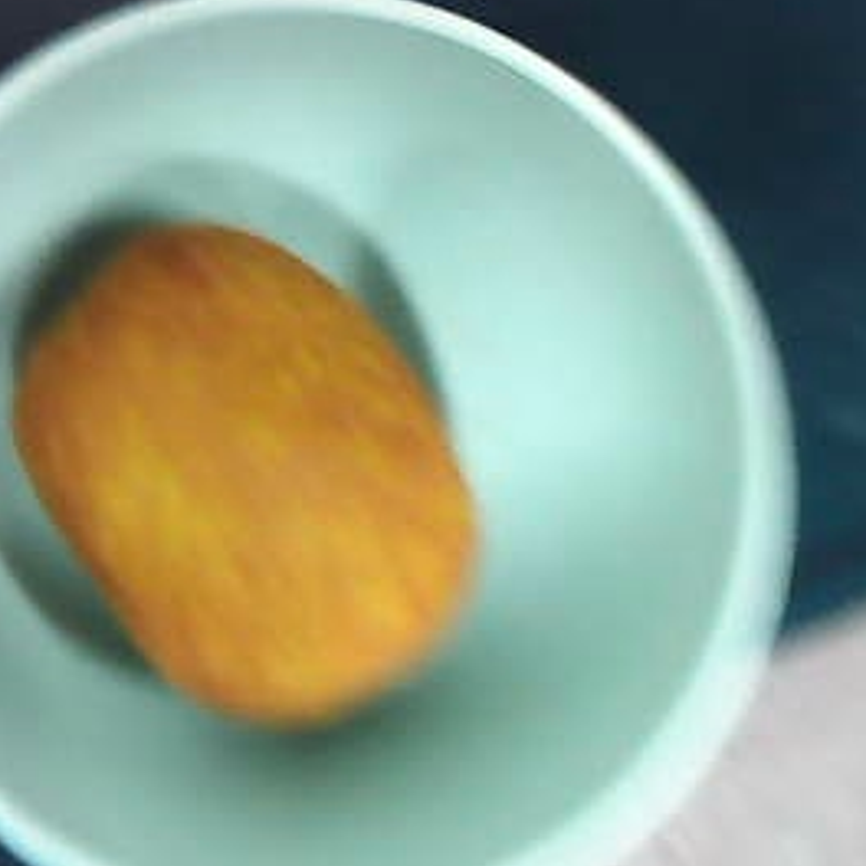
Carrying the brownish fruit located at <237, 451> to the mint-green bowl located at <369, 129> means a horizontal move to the right in the frame.
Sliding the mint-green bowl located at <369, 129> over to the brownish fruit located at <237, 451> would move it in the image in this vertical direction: down.
